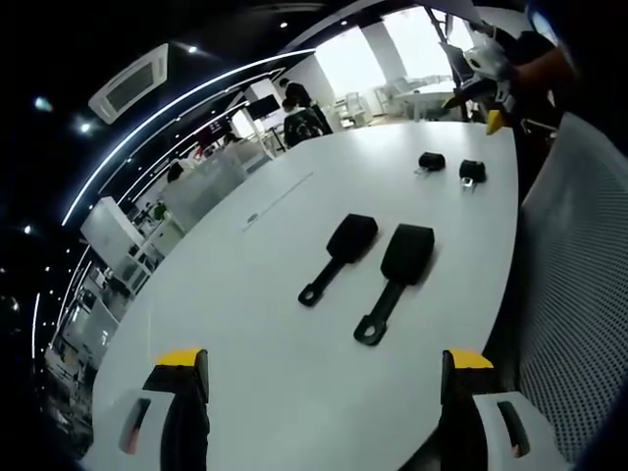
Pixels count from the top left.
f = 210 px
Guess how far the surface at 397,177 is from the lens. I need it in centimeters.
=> 39
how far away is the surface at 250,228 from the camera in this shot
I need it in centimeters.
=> 53
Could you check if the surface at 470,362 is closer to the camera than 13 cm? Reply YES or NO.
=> YES
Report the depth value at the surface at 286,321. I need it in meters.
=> 0.26
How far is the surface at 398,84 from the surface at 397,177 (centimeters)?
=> 242
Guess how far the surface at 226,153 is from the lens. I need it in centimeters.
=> 102
